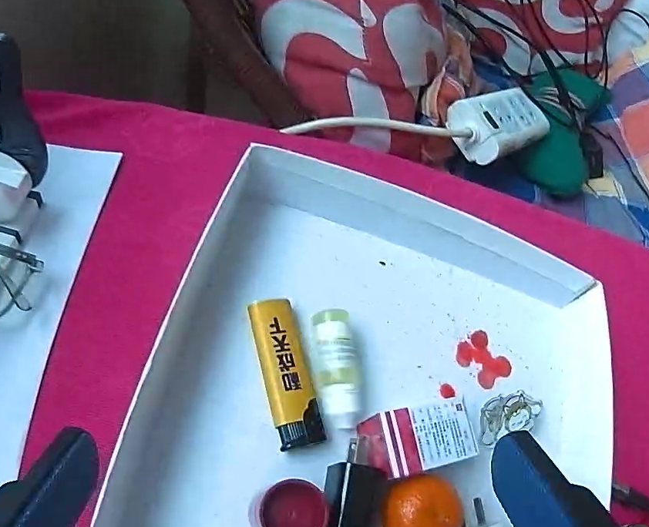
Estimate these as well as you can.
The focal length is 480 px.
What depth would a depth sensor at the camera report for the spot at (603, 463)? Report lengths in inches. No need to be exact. 9 inches
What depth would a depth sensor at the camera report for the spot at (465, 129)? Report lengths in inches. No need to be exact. 14 inches
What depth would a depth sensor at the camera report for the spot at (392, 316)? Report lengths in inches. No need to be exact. 11 inches
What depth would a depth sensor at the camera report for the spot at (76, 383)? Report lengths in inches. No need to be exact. 8 inches
